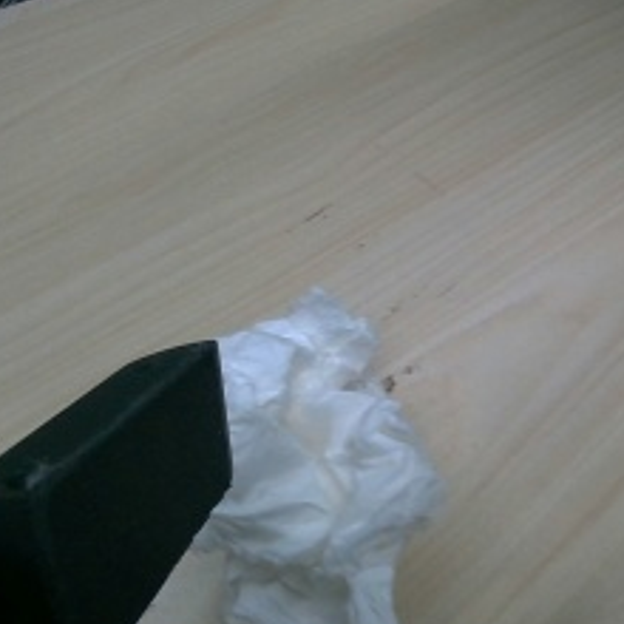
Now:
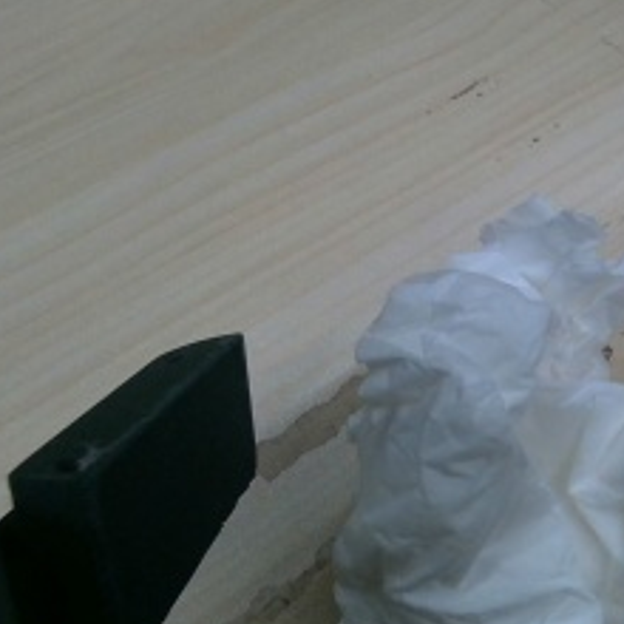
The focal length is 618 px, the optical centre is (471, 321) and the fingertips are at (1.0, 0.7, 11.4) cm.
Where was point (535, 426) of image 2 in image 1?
[302, 416]
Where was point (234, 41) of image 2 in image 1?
[155, 184]
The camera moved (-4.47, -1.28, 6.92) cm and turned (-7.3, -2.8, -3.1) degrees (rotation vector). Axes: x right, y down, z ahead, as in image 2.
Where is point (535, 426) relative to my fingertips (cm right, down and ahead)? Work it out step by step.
In image 1: (302, 416)
Lens distortion: small
Without the rotation = (302, 416) rotated by (7.3, 2.8, 3.1) degrees = (333, 328)
Shift in x = 333 - 535 = -202 px
Pixels from centre = 333 - 471 = -138 px
Depth = (focal length * move right - pixels from centre * move ahead) / shift = (618 * (-4.47) - (-138) * 6.92) / (-202) = (-2762.46 - (-954.96)) / (-202) = -1807.5 / (-202) = 8.9 cm
Right of the camera = (x - centre x) * depth / focal length = (535 - 471) * 8.9 / 618 = 0.9 cm
Down from the camera = (y - centre y) * depth / focal length = (426 - 321) * 8.9 / 618 = 1.5 cm
Offset = (right, down, depth) - fingertips = (0.9, 1.5, 8.9) - (1.0, 0.7, 11.4) = (-0.1, 0.8, -2.5) cm
Between the fingers? maybe
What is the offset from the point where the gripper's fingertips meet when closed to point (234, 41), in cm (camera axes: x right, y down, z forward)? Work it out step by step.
In image 1: (155, 184)
Lens distortion: small
Without the rotation = (155, 184) rotated by (7.3, 2.8, 3.1) degrees = (191, 86)
Shift in y = 86 - 41 = 45 px
Pixels from centre = 86 - 321 = -235 px
Depth = (focal length * move down - pixels from centre * move ahead) / shift = (618 * (-1.28) - (-235) * 6.92) / 45 = (-791.04 - (-1626.2)) / 45 = 835.16 / 45 = 18.6 cm
Right of the camera = (x - centre x) * depth / focal length = (234 - 471) * 18.6 / 618 = -7.1 cm
Down from the camera = (y - centre y) * depth / focal length = (41 - 321) * 18.6 / 618 = -8.4 cm
Offset = (right, down, depth) - fingertips = (-7.1, -8.4, 18.6) - (1.0, 0.7, 11.4) = (-8.1, -9.1, 7.2) cm
Between the fingers? no
